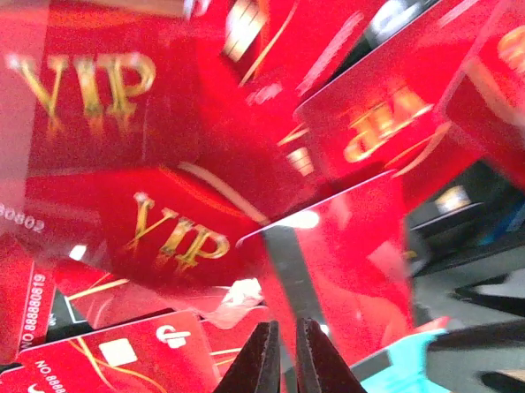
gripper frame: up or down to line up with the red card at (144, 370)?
down
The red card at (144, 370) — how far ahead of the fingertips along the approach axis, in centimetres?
about 1.3 centimetres
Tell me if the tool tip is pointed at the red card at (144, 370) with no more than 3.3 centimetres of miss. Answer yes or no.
no
